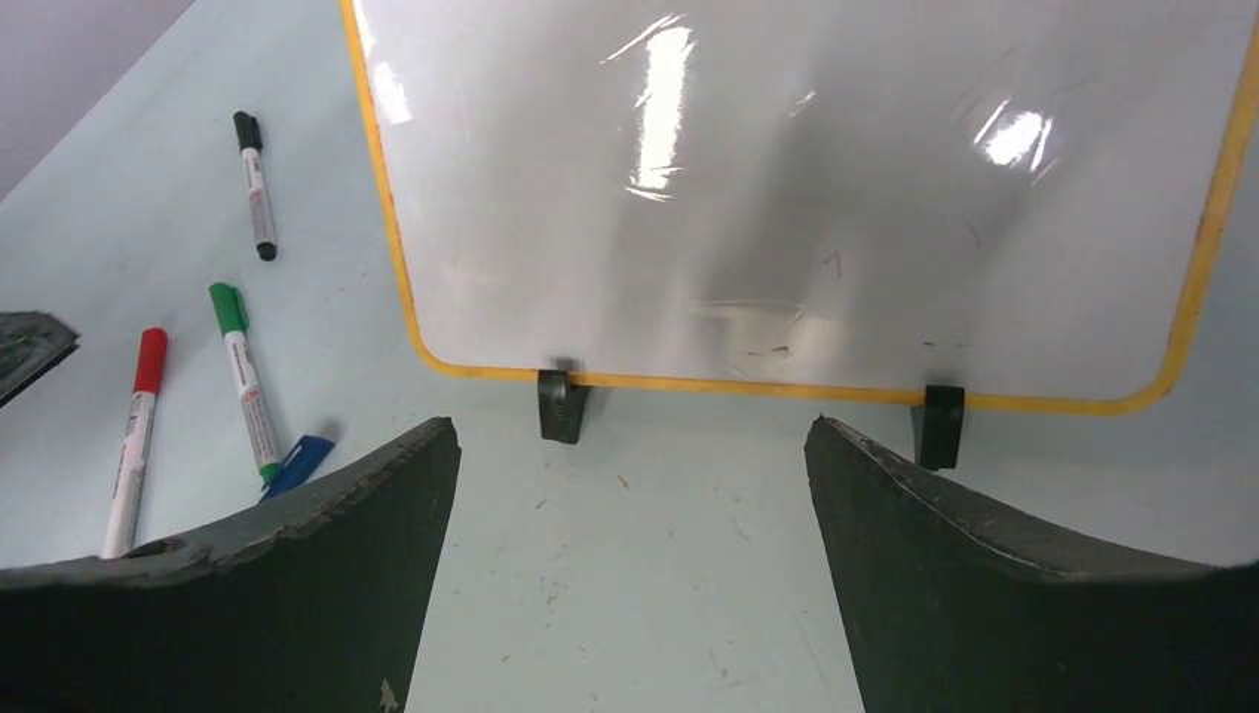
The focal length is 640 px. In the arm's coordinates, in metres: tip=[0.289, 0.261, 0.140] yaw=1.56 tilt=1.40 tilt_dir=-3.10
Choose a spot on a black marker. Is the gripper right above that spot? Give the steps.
Black marker: pixel (247, 122)
Where the gripper would land: (711, 548)
Offset right in the image: about -0.303 m
Offset up in the image: about 0.296 m
Image right, in the arm's axes = (cos(yaw), sin(yaw)) = (cos(1.56), sin(1.56)) = (0.011, 1.000)
Image up, in the arm's axes = (-sin(yaw), cos(yaw)) = (-1.000, 0.011)
Move = offset right * image right + offset up * image up = -0.303 * (0.011, 1.000) + 0.296 * (-1.000, 0.011) = (-0.299, -0.300) m
New position = tip + move = (0.289, 0.261) + (-0.299, -0.300) = (-0.010, -0.039) m
Distance to move = sqrt((-0.299)^2 + (-0.300)^2) = 0.424 m
Lined up (within 0.02 m)? 0.424 >= 0.02, so no
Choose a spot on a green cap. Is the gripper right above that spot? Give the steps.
Green cap: pixel (229, 305)
Where the gripper would land: (711, 548)
Offset right in the image: about -0.269 m
Offset up in the image: about 0.145 m
Image right, in the arm's axes = (cos(yaw), sin(yaw)) = (cos(1.56), sin(1.56)) = (0.011, 1.000)
Image up, in the arm's axes = (-sin(yaw), cos(yaw)) = (-1.000, 0.011)
Move = offset right * image right + offset up * image up = -0.269 * (0.011, 1.000) + 0.145 * (-1.000, 0.011) = (-0.148, -0.267) m
New position = tip + move = (0.289, 0.261) + (-0.148, -0.267) = (0.141, -0.006) m
Distance to move = sqrt((-0.148)^2 + (-0.267)^2) = 0.305 m
Lined up (within 0.02 m)? 0.305 >= 0.02, so no
